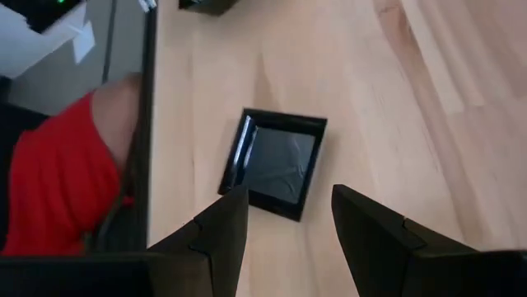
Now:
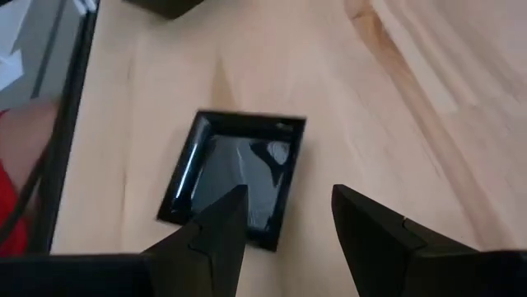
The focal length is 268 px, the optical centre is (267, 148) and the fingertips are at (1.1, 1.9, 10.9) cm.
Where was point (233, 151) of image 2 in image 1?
[272, 141]
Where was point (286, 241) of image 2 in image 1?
[310, 214]
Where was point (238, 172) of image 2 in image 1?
[275, 157]
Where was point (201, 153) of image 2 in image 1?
[248, 143]
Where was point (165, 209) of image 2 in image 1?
[224, 186]
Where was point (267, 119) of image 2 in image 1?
[297, 117]
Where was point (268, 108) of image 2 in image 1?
[300, 104]
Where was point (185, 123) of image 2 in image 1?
[234, 114]
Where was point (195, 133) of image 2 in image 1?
[242, 128]
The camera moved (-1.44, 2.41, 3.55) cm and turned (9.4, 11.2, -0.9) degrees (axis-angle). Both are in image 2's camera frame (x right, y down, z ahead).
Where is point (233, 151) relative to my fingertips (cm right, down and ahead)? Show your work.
In image 1: (272, 141)
Lens distortion: small
With the camera's turn undone = (272, 141) rotated by (-9.4, -11.2, 0.9) degrees = (219, 185)
Parallax in y = 185 - 151 = 34 px
Pixels from centre = 185 - 148 = 37 px
Depth = (focal length * move down - pixels from centre * move ahead) / parallax = (268 * 2.41 - 37 * 3.55) / 34 = (645.88 - 131.35) / 34 = 514.53 / 34 = 15.1 cm
Right of the camera = (x - centre x) * depth / focal length = (233 - 267) * 15.1 / 268 = -1.9 cm
Down from the camera = (y - centre y) * depth / focal length = (151 - 148) * 15.1 / 268 = 0.2 cm
From the fingertips = (right, down, depth) - fingertips = (-1.9, 0.2, 15.1) - (1.1, 1.9, 10.9) = (-3.0, -1.7, 4.2) cm
Between the fingers? no
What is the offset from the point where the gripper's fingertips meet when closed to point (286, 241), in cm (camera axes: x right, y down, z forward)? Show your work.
In image 1: (310, 214)
Lens distortion: small
With the camera's turn undone = (310, 214) rotated by (-9.4, -11.2, 0.9) degrees = (257, 262)
Parallax in x = 257 - 286 = -29 px
Pixels from centre = 257 - 267 = -10 px
Depth = (focal length * move right - pixels from centre * move ahead) / parallax = (268 * (-1.44) - (-10) * 3.55) / (-29) = (-385.92 - (-35.5)) / (-29) = -350.42 / (-29) = 12.1 cm
Right of the camera = (x - centre x) * depth / focal length = (286 - 267) * 12.1 / 268 = 0.9 cm
Down from the camera = (y - centre y) * depth / focal length = (241 - 148) * 12.1 / 268 = 4.2 cm
From the fingertips = (right, down, depth) - fingertips = (0.9, 4.2, 12.1) - (1.1, 1.9, 10.9) = (-0.2, 2.3, 1.2) cm
Between the fingers? no
